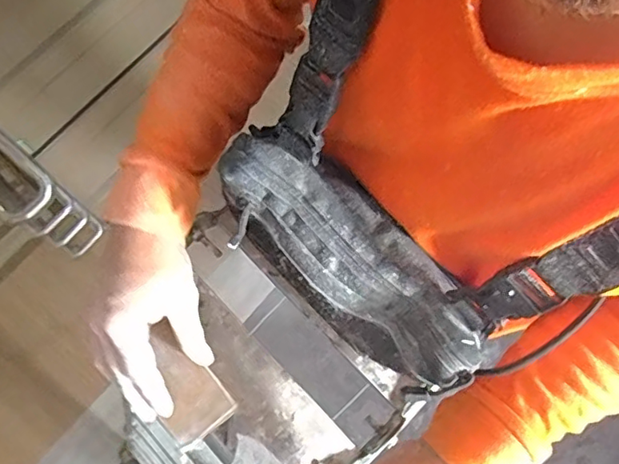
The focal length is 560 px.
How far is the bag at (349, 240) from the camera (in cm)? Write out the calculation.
Opposite edges: (233, 140), (462, 373)
Actual size ≈ 23.6 cm
Size in pixels = √((462 - 233)² + (373 - 140)²) = 327 px
Depth = focal length · actual size / size in pixels = 560 · 23.6 / 327 = 40.4 cm
